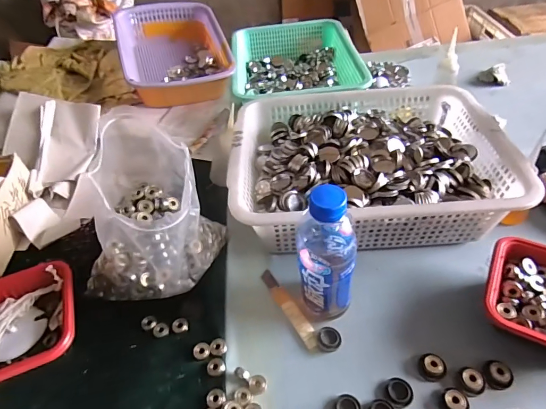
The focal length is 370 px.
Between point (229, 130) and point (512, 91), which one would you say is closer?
point (229, 130)

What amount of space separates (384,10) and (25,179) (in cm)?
188.1

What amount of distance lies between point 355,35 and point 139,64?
146.8 cm

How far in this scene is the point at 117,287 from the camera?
538 mm

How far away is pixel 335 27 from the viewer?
1.003 meters

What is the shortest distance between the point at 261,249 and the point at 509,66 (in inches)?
36.69

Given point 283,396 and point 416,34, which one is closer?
point 283,396

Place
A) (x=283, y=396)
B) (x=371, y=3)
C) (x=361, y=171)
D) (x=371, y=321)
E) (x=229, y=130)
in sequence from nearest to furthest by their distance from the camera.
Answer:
(x=283, y=396)
(x=371, y=321)
(x=361, y=171)
(x=229, y=130)
(x=371, y=3)

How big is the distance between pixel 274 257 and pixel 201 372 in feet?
0.660

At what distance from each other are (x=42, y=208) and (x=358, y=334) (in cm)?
59.4

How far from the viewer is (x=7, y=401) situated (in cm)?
45.8

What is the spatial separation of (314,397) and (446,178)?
0.364 metres

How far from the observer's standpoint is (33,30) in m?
2.063

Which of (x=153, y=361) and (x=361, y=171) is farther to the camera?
(x=361, y=171)

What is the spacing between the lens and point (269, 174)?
2.103 ft

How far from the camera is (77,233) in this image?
0.669m

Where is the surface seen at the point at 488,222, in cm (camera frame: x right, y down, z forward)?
(30.9, 2.6, 53.9)

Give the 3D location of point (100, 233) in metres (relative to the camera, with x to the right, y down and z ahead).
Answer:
(-0.238, 0.040, 0.516)

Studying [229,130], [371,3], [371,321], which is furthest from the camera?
[371,3]

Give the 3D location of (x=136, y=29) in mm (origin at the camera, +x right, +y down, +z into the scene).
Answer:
(-353, -452, 963)

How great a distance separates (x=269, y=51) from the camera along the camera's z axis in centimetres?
107.0

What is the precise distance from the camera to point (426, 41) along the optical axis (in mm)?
1974

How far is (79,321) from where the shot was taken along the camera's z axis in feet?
1.745
